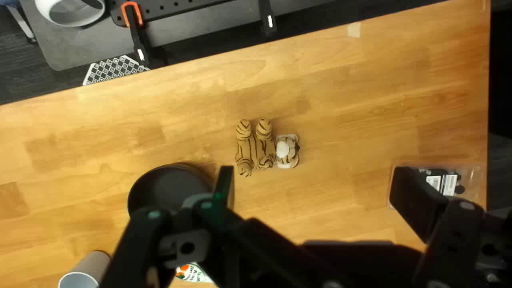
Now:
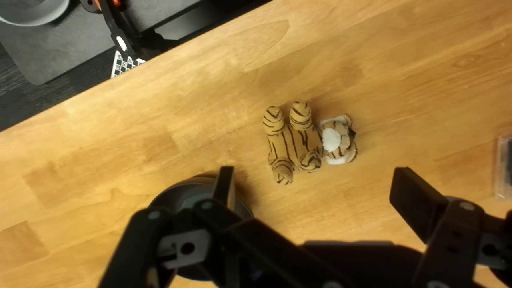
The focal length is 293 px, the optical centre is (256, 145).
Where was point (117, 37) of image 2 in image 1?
[138, 49]
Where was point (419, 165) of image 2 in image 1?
[341, 178]
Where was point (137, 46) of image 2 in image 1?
[150, 58]
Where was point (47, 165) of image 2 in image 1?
[48, 136]
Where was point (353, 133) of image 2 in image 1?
[298, 147]
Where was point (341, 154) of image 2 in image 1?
[287, 161]
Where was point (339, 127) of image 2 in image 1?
[289, 142]
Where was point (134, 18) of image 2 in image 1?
[150, 36]
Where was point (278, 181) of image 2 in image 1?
[241, 173]
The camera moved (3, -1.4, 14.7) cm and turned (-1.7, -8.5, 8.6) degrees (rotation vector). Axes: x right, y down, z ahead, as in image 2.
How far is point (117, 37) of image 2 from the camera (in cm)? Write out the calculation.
In image 1: (138, 49)
Lens distortion: small
With the camera's turn undone = (138, 49) rotated by (1.7, 8.5, -8.6) degrees = (172, 59)
Parallax in x = 172 - 117 = 55 px
Pixels from centre = 172 - 256 = -84 px
Depth = (focal length * move right - pixels from centre * move ahead) / parallax = (293 * 3 - (-84) * 14.7) / 55 = (879 - (-1234.8)) / 55 = 2113.8 / 55 = 38.4 cm
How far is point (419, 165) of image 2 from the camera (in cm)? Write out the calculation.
In image 1: (341, 178)
Lens distortion: small
With the camera's turn undone = (341, 178) rotated by (1.7, 8.5, -8.6) degrees = (394, 154)
Parallax in x = 394 - 419 = -25 px
Pixels from centre = 394 - 256 = 138 px
Depth = (focal length * move right - pixels from centre * move ahead) / parallax = (293 * 3 - 138 * 14.7) / (-25) = (879 - 2028.6) / (-25) = -1149.6 / (-25) = 46.0 cm
